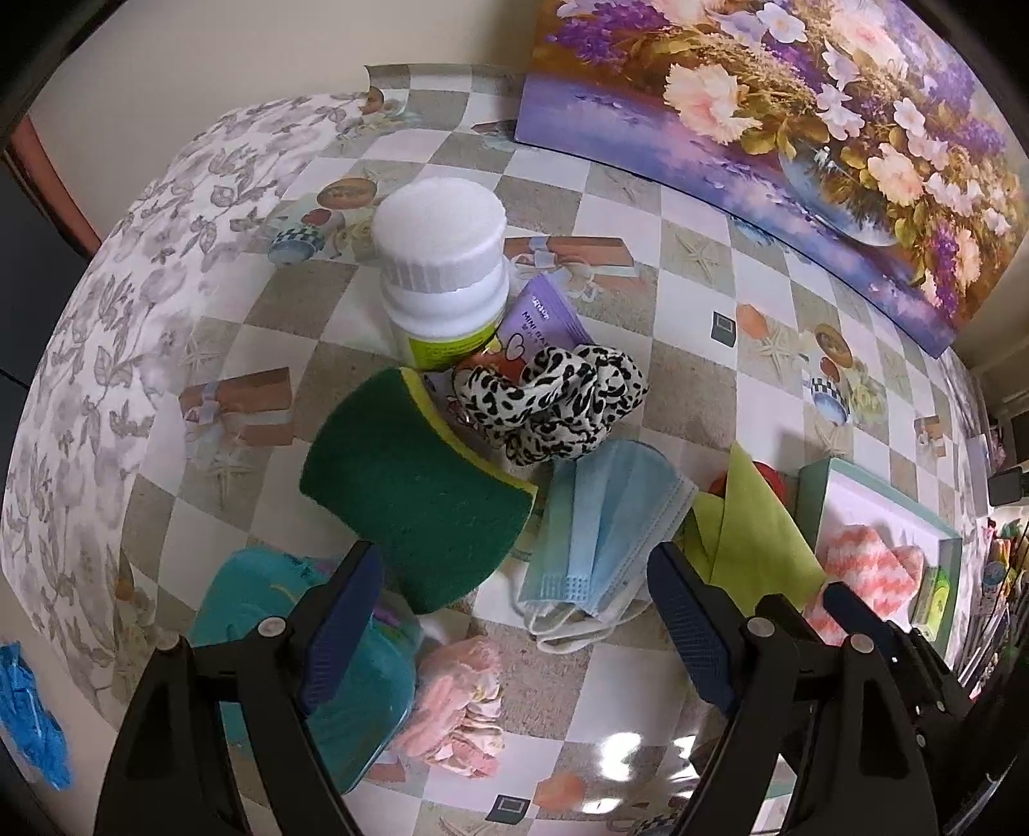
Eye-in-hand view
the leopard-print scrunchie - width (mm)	43
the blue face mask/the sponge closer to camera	sponge
